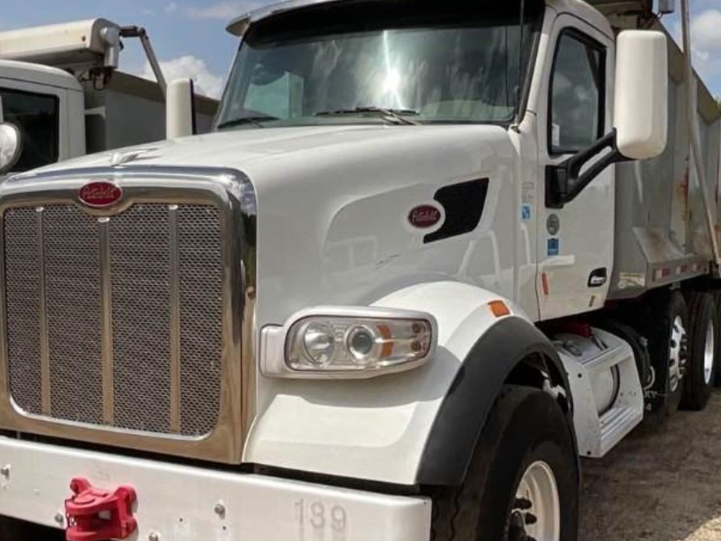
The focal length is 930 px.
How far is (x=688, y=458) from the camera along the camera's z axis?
6.42m

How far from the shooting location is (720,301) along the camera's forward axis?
912cm

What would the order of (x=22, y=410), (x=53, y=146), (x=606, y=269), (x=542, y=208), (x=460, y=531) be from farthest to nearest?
(x=53, y=146), (x=606, y=269), (x=542, y=208), (x=22, y=410), (x=460, y=531)

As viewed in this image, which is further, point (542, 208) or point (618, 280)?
point (618, 280)

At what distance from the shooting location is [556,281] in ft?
14.9

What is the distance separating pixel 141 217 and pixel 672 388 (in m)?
5.01

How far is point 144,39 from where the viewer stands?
7.93 m

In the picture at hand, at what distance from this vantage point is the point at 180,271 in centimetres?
300

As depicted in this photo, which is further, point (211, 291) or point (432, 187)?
point (432, 187)

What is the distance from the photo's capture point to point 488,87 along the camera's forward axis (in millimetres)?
4205

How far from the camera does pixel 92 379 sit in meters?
3.22

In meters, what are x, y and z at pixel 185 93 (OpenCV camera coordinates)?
(-0.99, -1.01, 5.41)

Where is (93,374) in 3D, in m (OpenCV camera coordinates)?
(-0.90, 0.35, 3.22)

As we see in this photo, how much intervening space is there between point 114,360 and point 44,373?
1.11ft

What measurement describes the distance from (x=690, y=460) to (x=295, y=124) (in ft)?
12.7

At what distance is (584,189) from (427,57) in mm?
1103

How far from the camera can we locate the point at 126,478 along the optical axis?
9.93ft

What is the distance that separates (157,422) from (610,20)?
4.07 metres

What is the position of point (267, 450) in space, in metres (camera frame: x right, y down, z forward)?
(-0.28, 0.55, 2.86)

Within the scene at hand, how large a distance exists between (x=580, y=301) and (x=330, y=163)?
2159 mm

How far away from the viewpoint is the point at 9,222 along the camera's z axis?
3437 mm

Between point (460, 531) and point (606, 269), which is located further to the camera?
point (606, 269)

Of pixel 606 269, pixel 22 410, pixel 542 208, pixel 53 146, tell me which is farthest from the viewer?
pixel 53 146
